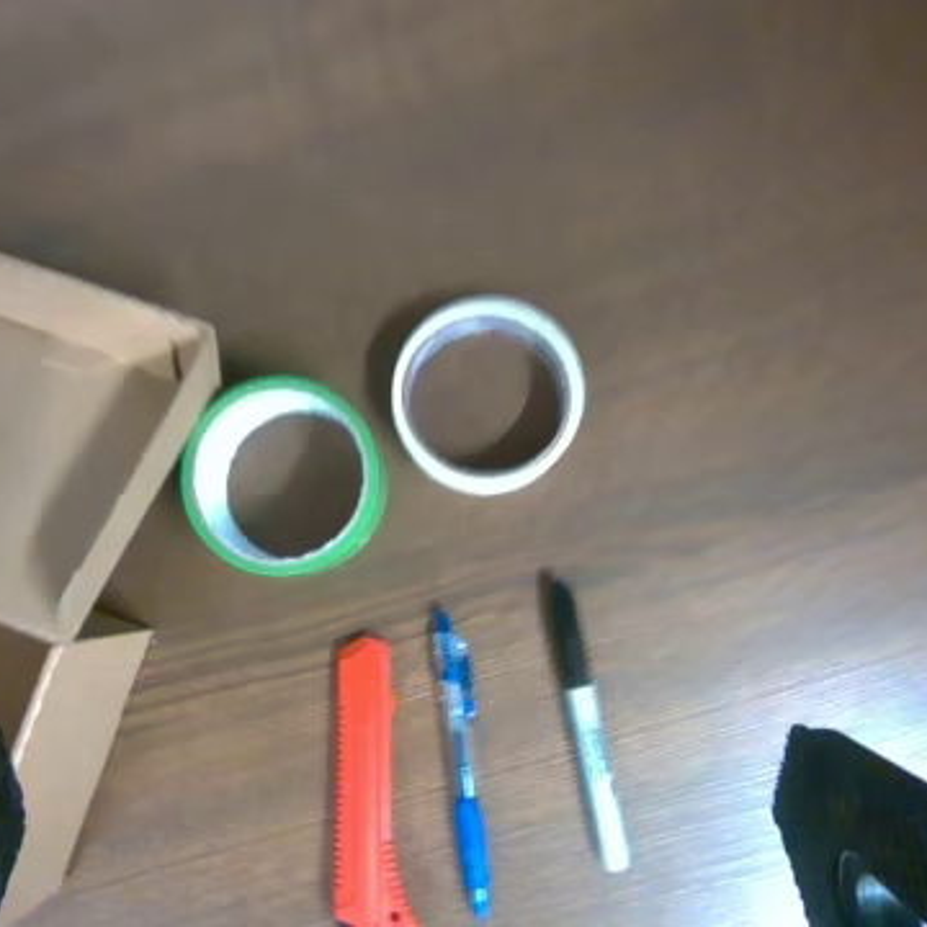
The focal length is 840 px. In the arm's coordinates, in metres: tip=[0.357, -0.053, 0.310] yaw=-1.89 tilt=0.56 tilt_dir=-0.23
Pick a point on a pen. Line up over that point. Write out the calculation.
Pen: at (580, 699)
Going straight down, the gripper lands at: (444, 618)
Offset right in the image ≈ 0.065 m
Offset up in the image ≈ -0.037 m
Image right, in the arm's axes = (cos(yaw), sin(yaw)) = (cos(-1.89), sin(-1.89)) = (-0.314, -0.949)
Image up, in the arm's axes = (-sin(yaw), cos(yaw)) = (0.949, -0.314)
Move = offset right * image right + offset up * image up = 0.065 * (-0.314, -0.949) + (-0.037) * (0.949, -0.314) = (-0.056, -0.050) m
Target = tip + move = (0.357, -0.053) + (-0.056, -0.050) = (0.301, -0.103) m
Distance to move = sqrt((-0.056)^2 + (-0.050)^2) = 0.075 m
Lined up before moving (within 0.02 m)? 0.075 >= 0.02, so no
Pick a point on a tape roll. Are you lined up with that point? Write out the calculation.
Tape roll: at (271, 397)
Going straight down, the gripper lands at: (444, 618)
Offset right in the image ≈ -0.080 m
Offset up in the image ≈ 0.103 m
Image right, in the arm's axes = (cos(yaw), sin(yaw)) = (cos(-1.89), sin(-1.89)) = (-0.314, -0.949)
Image up, in the arm's axes = (-sin(yaw), cos(yaw)) = (0.949, -0.314)
Move = offset right * image right + offset up * image up = -0.080 * (-0.314, -0.949) + 0.103 * (0.949, -0.314) = (0.123, 0.044) m
Target = tip + move = (0.357, -0.053) + (0.123, 0.044) = (0.480, -0.009) m
Distance to move = sqrt(0.123^2 + 0.044^2) = 0.131 m
Lined up (within 0.02 m)? 0.131 >= 0.02, so no
